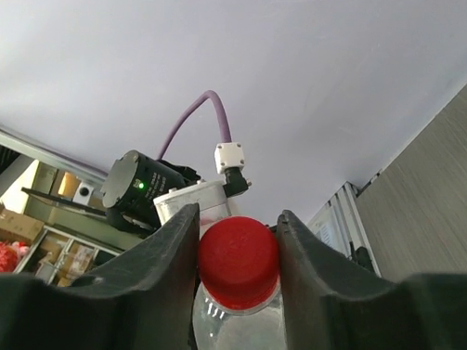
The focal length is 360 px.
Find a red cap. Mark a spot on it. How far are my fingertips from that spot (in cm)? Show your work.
Where the fingertips would meet: at (237, 211), depth ≈ 14.9 cm
Red cap: at (238, 249), depth ≈ 13.6 cm
Forward = object depth - fingertip depth = 13.6 - 14.9 = -1.3 cm
Right of the fingertips ≈ 0.0 cm
Down from the fingertips ≈ 1.3 cm
Total distance = √(forward² + right² + down²) = √((-1.3)² + 0.0² + 1.3²) = 1.8 cm
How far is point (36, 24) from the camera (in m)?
0.729
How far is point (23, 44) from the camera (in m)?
0.752
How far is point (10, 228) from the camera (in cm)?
388.1
